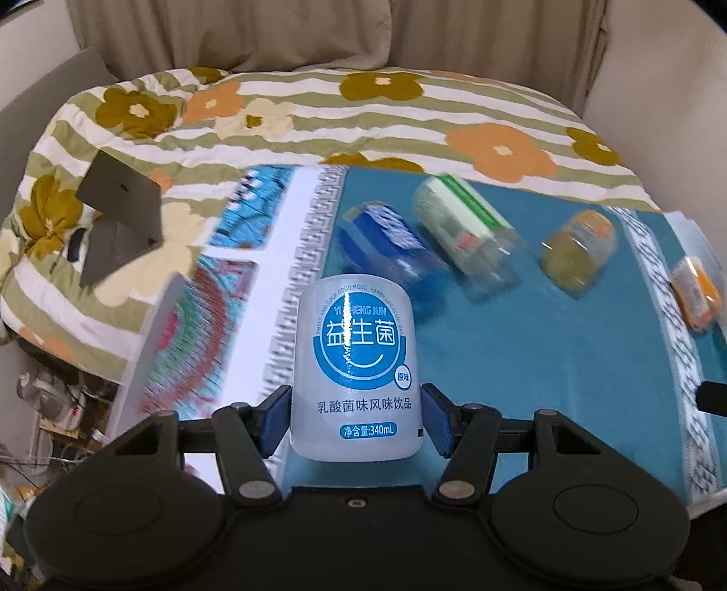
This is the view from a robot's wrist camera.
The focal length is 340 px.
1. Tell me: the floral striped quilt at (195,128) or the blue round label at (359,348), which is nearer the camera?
The blue round label.
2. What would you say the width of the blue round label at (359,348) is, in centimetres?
3.5 centimetres.
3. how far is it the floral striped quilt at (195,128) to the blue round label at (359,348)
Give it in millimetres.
1045 millimetres.
